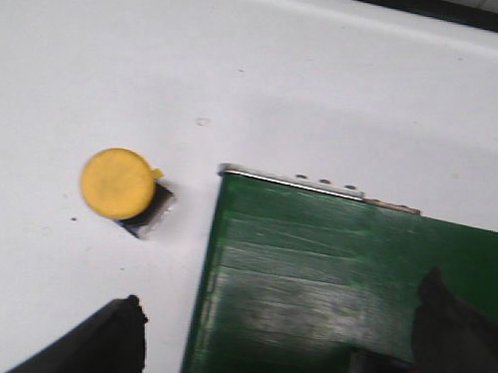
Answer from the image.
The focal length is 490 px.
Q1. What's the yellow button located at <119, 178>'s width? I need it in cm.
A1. 3.9

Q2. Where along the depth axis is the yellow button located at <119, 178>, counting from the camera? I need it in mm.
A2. 259

